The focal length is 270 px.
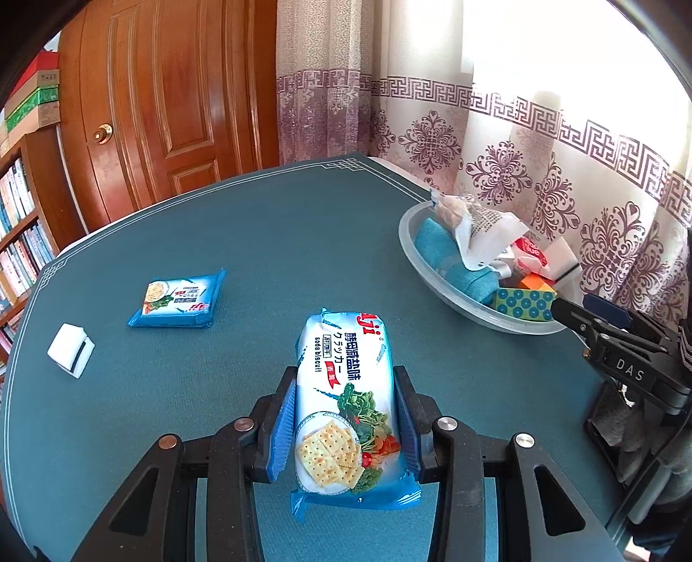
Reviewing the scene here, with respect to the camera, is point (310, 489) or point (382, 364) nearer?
point (310, 489)

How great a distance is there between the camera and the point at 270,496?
0.421 ft

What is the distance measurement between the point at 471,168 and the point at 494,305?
0.815 feet

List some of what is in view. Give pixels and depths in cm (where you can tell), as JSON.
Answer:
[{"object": "blue-and-white cracker packet", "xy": [344, 402], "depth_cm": 9.8}, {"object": "bowl", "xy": [437, 287], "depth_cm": 21.2}, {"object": "white block", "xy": [69, 350]}, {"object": "green block", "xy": [523, 304], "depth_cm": 20.5}]

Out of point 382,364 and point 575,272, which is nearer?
point 382,364

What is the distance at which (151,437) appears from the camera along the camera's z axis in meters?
0.140

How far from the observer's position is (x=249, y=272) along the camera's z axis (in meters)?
0.265

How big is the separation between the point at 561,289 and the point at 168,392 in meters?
0.411

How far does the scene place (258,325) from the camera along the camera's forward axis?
8.65 inches

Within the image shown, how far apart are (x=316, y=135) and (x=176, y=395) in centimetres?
58.1

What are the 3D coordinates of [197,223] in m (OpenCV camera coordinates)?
(-0.221, -0.118, 0.334)

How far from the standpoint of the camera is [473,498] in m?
0.046

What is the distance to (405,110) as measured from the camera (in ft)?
1.385

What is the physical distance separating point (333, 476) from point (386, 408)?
33 millimetres

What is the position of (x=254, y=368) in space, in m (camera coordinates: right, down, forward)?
(-0.072, 0.049, 0.192)

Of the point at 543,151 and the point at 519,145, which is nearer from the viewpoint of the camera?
the point at 543,151

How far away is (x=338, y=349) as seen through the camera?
11.3 cm

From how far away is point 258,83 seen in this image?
2.154ft
